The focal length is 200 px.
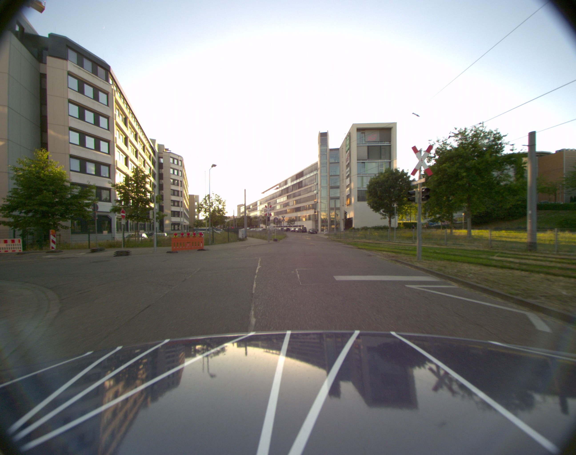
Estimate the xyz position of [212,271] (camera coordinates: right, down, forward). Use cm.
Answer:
(-303, 165, 800)

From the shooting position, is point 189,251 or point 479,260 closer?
point 479,260

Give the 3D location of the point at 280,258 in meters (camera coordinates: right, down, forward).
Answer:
(-0.46, 1.53, 10.96)

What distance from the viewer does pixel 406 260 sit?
9.50 m

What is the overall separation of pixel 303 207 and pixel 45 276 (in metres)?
73.4

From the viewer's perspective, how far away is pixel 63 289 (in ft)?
19.8

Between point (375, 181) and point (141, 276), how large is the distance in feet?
109

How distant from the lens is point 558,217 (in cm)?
4016

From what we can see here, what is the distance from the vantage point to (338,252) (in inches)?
504

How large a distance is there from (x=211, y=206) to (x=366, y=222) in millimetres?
34400

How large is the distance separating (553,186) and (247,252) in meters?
81.2

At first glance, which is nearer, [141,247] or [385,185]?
[141,247]

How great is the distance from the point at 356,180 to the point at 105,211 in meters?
43.8

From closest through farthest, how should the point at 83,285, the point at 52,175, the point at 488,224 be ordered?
the point at 83,285 → the point at 52,175 → the point at 488,224

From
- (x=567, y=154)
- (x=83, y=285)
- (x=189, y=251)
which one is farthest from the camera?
(x=567, y=154)

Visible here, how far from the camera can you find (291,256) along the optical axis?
440 inches

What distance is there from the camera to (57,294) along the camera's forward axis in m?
5.51

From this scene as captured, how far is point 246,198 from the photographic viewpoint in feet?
98.6

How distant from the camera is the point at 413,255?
1098 cm

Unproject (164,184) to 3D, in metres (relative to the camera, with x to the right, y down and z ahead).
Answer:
(-41.45, -14.98, 67.42)

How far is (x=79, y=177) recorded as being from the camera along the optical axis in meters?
23.7

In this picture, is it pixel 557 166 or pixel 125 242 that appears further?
pixel 557 166

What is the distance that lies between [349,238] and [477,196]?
1223cm
